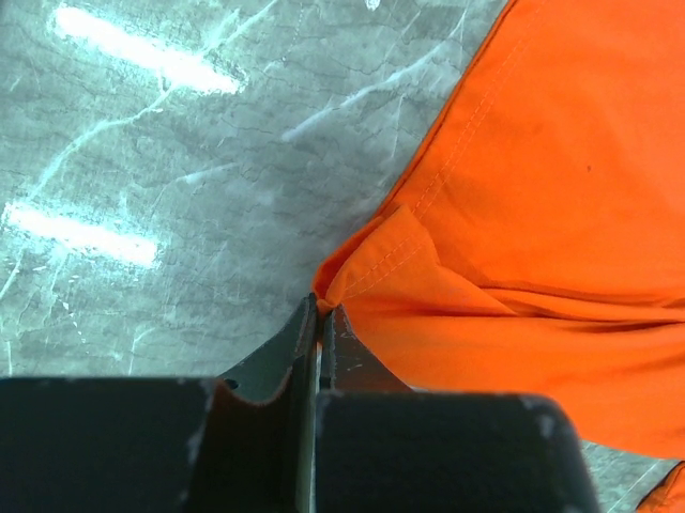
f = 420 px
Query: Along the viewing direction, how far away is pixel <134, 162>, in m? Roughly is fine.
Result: It's about 0.17 m away.
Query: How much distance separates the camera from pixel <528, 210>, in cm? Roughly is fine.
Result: 22 cm or so.
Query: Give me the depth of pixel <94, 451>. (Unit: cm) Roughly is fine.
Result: I'd estimate 3 cm.
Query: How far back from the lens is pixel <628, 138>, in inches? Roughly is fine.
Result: Its depth is about 9 in.
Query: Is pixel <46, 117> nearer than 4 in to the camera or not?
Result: nope
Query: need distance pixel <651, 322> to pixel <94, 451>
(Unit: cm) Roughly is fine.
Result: roughly 31 cm
